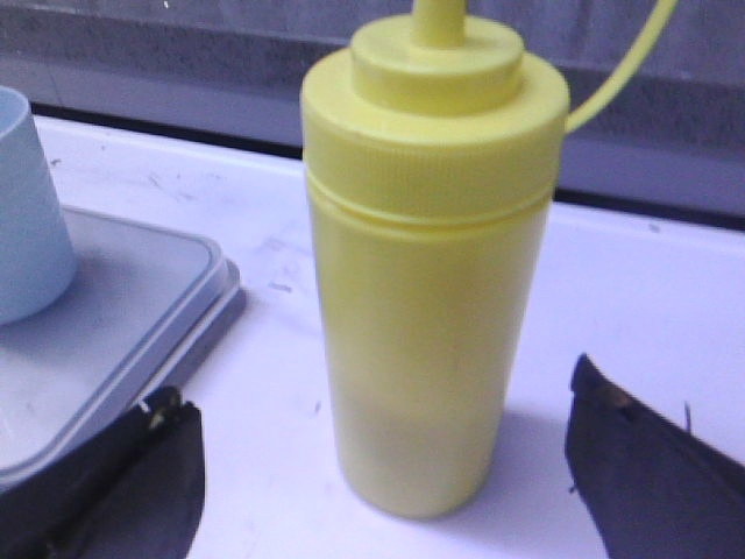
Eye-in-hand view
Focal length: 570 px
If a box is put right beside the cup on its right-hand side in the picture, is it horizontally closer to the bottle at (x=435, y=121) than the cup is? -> yes
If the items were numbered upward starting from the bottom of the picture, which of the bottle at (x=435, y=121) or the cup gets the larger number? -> the bottle
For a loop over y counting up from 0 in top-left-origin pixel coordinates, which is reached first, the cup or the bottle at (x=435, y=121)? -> the bottle
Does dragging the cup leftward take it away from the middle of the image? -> yes
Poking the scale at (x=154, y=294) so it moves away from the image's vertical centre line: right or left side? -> right
